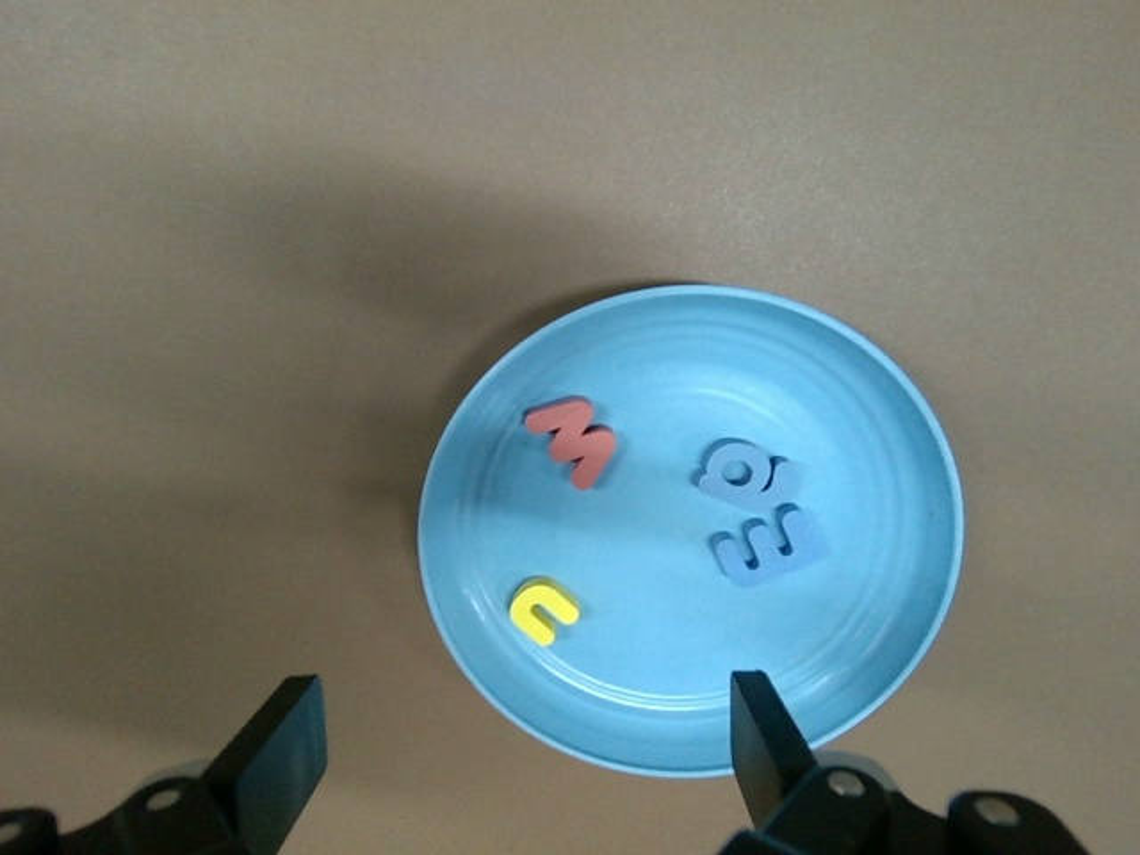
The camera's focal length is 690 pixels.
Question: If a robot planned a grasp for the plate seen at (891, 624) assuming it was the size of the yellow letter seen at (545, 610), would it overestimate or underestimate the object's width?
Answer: Underestimate

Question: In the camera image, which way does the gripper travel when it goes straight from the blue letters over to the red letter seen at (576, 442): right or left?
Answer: Left

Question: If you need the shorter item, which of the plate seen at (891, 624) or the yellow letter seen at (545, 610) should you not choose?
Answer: The plate

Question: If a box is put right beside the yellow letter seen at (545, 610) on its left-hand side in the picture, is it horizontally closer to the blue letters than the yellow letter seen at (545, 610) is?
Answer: No

